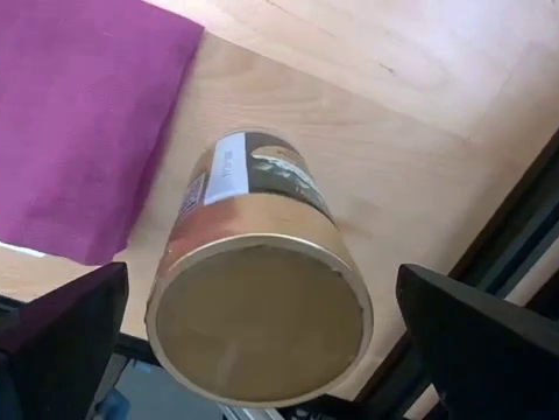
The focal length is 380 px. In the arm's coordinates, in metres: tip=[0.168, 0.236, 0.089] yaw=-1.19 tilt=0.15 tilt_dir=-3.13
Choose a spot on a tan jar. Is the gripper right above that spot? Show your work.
Tan jar: at (254, 275)
Going straight down, the gripper lands at: (263, 276)
Gap right in the picture ≈ -0.004 m
Gap up in the picture ≈ 0.012 m
Picture right, in the arm's axes = (cos(yaw), sin(yaw)) = (cos(-1.19), sin(-1.19)) = (0.372, -0.928)
Picture up, in the arm's axes = (-sin(yaw), cos(yaw)) = (0.928, 0.372)
Move = gap right × picture right + gap up × picture up = -0.004 × (0.372, -0.928) + 0.012 × (0.928, 0.372) = (0.010, 0.008) m
New position = tip + move = (0.168, 0.236) + (0.010, 0.008) = (0.178, 0.244) m
Distance to move = √(0.010² + 0.008²) = 0.013 m
Lined up (within 0.02 m)? 0.013 < 0.02, so yes
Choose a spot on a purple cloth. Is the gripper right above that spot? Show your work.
Purple cloth: at (27, 111)
Going straight down, the gripper lands at: (263, 276)
Gap right in the picture ≈ -0.096 m
Gap up in the picture ≈ 0.031 m
Picture right, in the arm's axes = (cos(yaw), sin(yaw)) = (cos(-1.19), sin(-1.19)) = (0.372, -0.928)
Picture up, in the arm's axes = (-sin(yaw), cos(yaw)) = (0.928, 0.372)
Move = gap right × picture right + gap up × picture up = -0.096 × (0.372, -0.928) + 0.031 × (0.928, 0.372) = (-0.007, 0.101) m
New position = tip + move = (0.168, 0.236) + (-0.007, 0.101) = (0.161, 0.337) m
Distance to move = √((-0.007)² + 0.101²) = 0.101 m
Lined up (within 0.02 m)? 0.101 ≥ 0.02, so no
